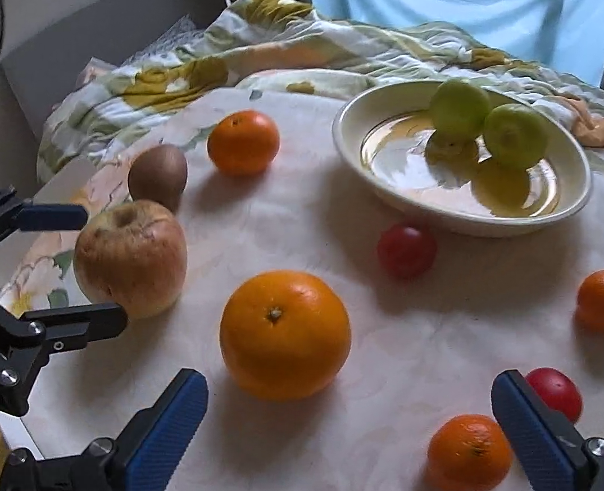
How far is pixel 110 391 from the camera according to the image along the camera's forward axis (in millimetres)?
167

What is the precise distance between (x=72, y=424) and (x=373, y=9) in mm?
1673

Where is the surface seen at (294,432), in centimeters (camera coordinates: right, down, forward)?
(-0.5, 8.5, 14.1)

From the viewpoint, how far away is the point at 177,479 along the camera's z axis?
13.1 centimetres

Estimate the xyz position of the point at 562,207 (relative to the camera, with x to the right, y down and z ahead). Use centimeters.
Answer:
(17.3, -3.0, 18.2)

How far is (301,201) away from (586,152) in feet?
2.318

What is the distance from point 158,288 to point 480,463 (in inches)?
6.68

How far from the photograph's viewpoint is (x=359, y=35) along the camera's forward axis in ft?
2.648

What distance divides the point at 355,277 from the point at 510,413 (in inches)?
4.74

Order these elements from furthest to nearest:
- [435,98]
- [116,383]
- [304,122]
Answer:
[304,122]
[435,98]
[116,383]

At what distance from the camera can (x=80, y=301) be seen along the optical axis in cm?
21.7

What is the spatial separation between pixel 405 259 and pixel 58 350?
0.173 meters

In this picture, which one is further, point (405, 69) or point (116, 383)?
point (405, 69)

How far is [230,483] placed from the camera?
0.420 feet

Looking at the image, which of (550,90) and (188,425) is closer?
(188,425)

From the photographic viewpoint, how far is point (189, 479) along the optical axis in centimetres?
13.1

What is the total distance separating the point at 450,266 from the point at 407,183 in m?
0.072

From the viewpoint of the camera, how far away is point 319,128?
12.22 inches

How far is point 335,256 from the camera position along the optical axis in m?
0.206

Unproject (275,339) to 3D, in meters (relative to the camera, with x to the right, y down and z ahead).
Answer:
(-0.011, 0.035, 0.127)

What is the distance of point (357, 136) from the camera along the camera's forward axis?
0.857ft

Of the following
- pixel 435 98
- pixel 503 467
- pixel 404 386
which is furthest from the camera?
pixel 435 98

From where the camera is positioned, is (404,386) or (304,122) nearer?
(404,386)
